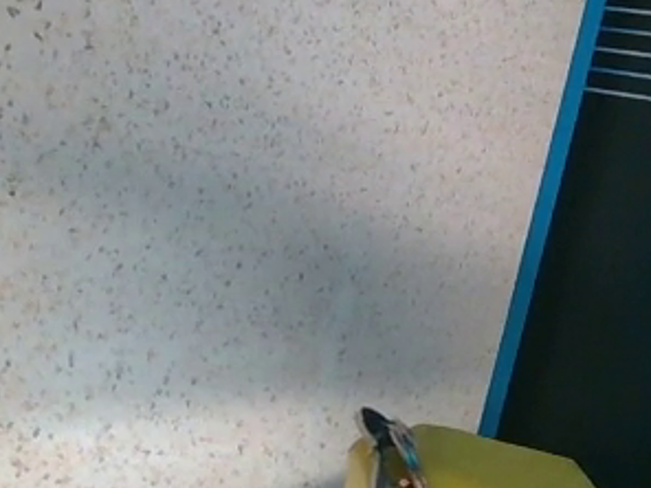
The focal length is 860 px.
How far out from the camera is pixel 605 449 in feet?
2.290

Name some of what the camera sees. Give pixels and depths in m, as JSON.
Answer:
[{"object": "key", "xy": [394, 458], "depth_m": 0.121}]

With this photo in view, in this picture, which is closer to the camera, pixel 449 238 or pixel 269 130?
pixel 269 130

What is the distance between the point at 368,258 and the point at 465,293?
0.141 meters

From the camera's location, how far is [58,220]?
32.6 cm

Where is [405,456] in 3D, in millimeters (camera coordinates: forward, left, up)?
(122, -12, -30)

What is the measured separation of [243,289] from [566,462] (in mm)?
287

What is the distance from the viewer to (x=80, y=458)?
36.0 centimetres

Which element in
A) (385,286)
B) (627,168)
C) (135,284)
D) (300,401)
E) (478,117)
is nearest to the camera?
(135,284)

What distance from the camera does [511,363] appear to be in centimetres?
74.2

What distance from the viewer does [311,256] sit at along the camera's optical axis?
45.6cm

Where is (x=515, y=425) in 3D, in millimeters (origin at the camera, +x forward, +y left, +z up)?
(746, -169, -161)

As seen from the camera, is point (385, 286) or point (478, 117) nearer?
point (385, 286)

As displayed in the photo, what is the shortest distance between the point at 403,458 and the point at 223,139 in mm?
280

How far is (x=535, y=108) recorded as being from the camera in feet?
2.111

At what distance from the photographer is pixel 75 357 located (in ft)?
1.136

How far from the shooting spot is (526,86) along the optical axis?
2.045 feet

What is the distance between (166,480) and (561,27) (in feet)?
1.484
